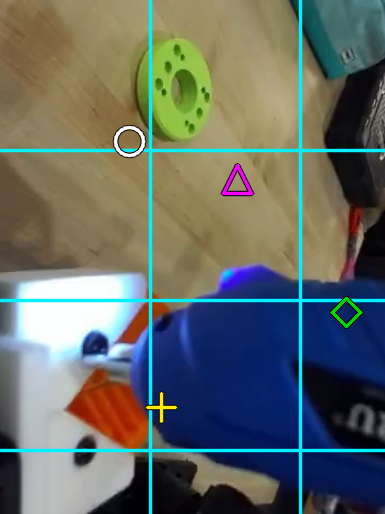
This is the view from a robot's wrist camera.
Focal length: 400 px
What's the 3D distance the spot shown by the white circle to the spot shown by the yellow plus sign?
Approximately 28.0 cm.
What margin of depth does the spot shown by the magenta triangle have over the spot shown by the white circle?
14.9 cm, approximately.
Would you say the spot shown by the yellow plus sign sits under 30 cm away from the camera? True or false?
true
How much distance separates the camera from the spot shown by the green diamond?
Depth: 10.8 cm.
